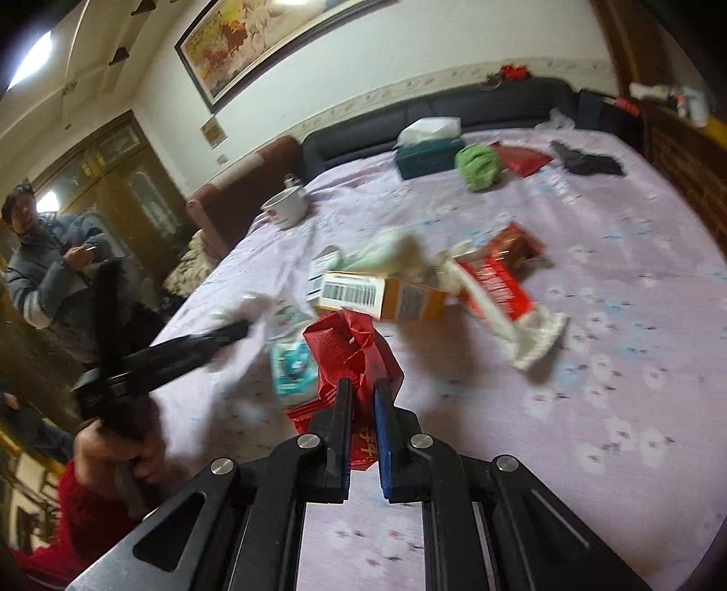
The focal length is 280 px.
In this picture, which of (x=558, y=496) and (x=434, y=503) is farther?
(x=558, y=496)

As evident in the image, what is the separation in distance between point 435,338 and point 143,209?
3.678 metres

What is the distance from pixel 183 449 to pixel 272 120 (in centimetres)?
237.5

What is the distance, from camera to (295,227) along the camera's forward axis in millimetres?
529

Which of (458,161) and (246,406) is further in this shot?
(458,161)

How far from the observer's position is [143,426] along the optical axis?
161mm

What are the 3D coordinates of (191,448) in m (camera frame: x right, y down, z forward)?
(-0.173, 0.139, 0.227)

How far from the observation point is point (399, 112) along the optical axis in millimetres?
1273

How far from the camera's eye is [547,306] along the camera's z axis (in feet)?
0.613

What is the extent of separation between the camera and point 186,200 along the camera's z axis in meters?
2.867

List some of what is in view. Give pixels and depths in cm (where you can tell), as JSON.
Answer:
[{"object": "red crinkled wrapper", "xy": [350, 345], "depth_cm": 13.7}, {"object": "red packet", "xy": [523, 159], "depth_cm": 34.9}, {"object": "teal packet", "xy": [293, 368], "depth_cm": 22.9}, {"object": "green cloth ball", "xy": [477, 166], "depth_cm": 33.0}, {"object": "teal tissue box", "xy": [427, 154], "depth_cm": 44.1}, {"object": "grey jacket", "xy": [50, 268]}]

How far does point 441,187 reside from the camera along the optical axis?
1.346 ft

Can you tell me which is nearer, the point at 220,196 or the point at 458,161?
the point at 458,161

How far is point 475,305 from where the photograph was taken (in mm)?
192

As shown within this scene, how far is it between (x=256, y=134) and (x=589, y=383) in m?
2.629

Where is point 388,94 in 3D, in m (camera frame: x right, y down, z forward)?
(0.192, -1.390, 1.355)

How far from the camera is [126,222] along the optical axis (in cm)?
230.4

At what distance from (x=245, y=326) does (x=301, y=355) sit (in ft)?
0.209
